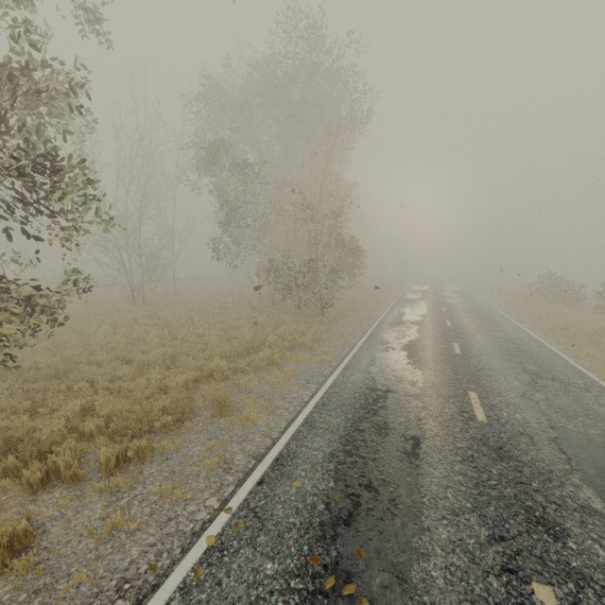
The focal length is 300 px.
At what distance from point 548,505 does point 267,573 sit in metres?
3.87

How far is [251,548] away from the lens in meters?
3.59

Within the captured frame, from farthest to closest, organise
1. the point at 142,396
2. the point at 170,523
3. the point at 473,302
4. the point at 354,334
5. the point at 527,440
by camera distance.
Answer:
the point at 473,302
the point at 354,334
the point at 142,396
the point at 527,440
the point at 170,523

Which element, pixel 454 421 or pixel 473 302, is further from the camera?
pixel 473 302

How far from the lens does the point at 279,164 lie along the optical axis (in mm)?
19922

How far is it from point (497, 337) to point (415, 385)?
7.63 m

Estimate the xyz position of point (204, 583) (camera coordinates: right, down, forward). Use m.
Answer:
(-1.04, 2.99, 3.22)

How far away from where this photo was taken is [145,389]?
7.97 metres

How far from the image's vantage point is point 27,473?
15.4 feet

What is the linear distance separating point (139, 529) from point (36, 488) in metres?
1.96

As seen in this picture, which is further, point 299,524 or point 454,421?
point 454,421

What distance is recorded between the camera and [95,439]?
245 inches

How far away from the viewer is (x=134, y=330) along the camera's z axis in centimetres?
1338

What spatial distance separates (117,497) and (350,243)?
53.0ft

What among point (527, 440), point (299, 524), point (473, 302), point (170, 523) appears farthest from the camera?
point (473, 302)

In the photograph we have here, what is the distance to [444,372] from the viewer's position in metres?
9.03

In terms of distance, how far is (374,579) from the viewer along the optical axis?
3.19 m

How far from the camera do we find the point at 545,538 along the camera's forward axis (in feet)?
12.0

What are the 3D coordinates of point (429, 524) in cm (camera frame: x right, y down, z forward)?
(162, 283, 386)

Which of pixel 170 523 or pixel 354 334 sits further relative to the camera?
pixel 354 334
